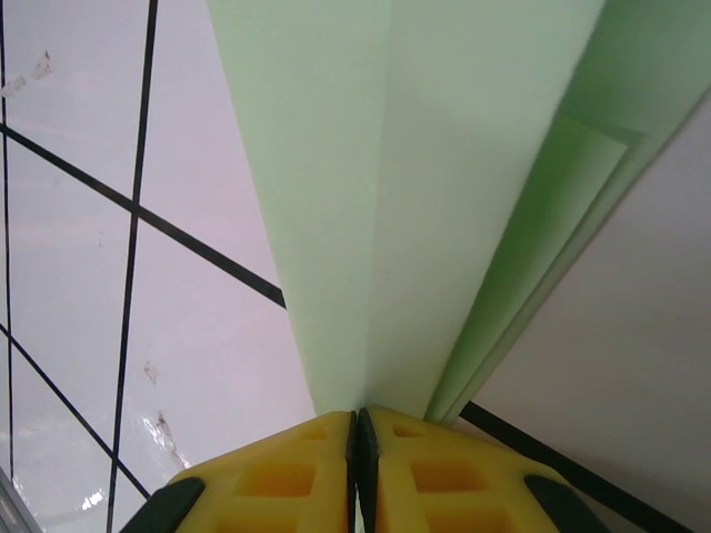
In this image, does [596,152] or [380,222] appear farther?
[380,222]

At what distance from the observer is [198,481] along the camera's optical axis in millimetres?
63

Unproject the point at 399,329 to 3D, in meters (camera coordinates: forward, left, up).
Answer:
(0.084, -0.008, -0.011)

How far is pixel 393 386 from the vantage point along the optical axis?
0.087 meters

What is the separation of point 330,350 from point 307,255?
2.1 cm

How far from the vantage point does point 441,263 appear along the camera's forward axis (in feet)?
0.251

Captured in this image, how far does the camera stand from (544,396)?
0.235 ft

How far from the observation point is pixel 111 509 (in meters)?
0.176

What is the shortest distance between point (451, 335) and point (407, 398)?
0.017 metres

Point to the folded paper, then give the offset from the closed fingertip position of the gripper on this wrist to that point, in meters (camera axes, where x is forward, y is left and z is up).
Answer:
(444, 167), offset (-0.020, -0.013, 0.052)

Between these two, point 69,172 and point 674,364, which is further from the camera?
point 69,172

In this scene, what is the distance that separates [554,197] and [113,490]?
193mm

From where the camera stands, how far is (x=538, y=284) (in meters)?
0.069

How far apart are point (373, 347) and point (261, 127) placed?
5.4 cm

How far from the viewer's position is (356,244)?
0.284ft

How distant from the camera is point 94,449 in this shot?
17.7 cm

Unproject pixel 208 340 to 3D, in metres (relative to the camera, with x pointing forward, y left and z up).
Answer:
(0.122, 0.041, -0.019)

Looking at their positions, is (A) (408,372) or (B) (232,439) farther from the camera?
(B) (232,439)
